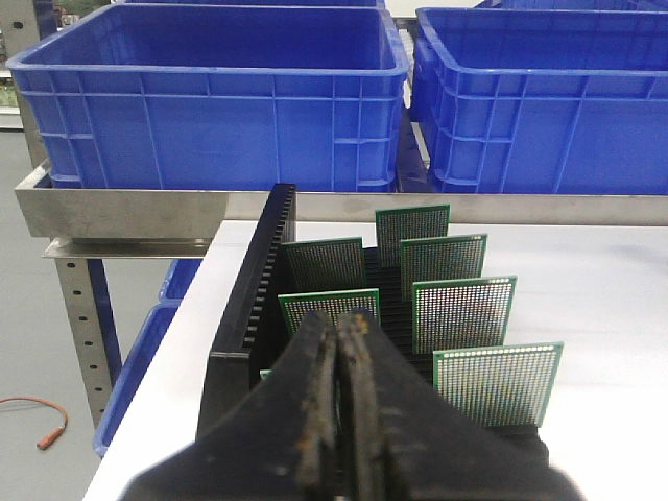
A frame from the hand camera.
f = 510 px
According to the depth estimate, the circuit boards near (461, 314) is 33 centimetres from the camera.
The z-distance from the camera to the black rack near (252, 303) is 29 centimetres.
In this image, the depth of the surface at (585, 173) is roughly 60 centimetres.
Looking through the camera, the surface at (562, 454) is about 32 centimetres away.
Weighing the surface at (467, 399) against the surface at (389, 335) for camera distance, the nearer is the surface at (467, 399).
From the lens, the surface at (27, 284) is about 174 centimetres away.
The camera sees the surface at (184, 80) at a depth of 53 centimetres.
